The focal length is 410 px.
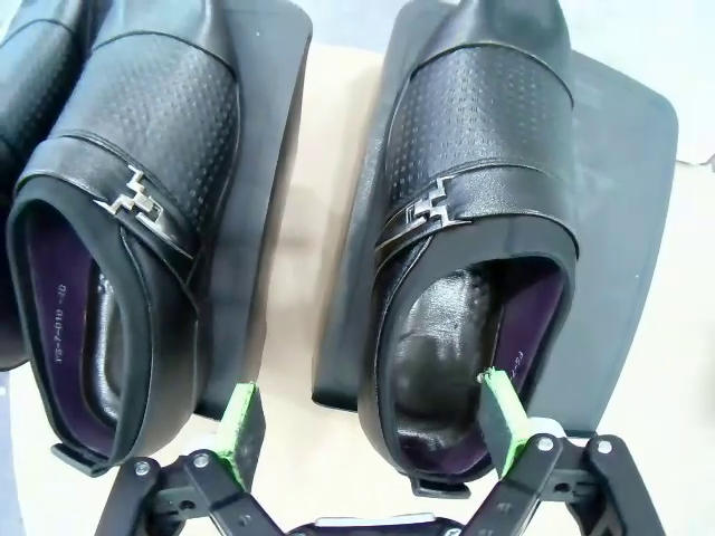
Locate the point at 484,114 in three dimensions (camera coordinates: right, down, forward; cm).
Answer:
(5.6, -6.9, 16.1)

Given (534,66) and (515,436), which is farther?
(534,66)

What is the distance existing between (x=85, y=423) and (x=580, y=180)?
0.991 feet

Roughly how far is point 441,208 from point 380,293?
4.1cm

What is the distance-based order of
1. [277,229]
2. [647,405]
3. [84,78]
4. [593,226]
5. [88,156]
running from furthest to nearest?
[647,405] > [277,229] > [593,226] > [84,78] > [88,156]

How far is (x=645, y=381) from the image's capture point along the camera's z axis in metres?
0.31

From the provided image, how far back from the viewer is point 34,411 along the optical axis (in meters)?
0.28

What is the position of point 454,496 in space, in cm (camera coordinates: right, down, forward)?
(4.0, 9.3, 14.6)

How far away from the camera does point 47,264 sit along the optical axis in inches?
5.87

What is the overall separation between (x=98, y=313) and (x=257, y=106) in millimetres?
139

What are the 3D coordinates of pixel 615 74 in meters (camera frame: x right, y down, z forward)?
(0.169, -0.129, 0.202)

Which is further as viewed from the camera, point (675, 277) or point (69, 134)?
point (675, 277)

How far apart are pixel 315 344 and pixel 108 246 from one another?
19.2 centimetres

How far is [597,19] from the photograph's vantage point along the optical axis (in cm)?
32.3

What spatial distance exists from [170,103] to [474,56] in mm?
144

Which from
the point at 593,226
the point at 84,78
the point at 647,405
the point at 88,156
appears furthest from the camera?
the point at 647,405

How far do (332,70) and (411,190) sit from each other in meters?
0.20

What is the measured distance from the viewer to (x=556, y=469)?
0.273ft

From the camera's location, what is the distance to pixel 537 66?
0.553ft

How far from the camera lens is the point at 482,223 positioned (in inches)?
5.51

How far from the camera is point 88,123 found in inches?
5.34

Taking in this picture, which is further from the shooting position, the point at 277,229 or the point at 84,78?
the point at 277,229

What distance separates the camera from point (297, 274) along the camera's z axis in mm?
303
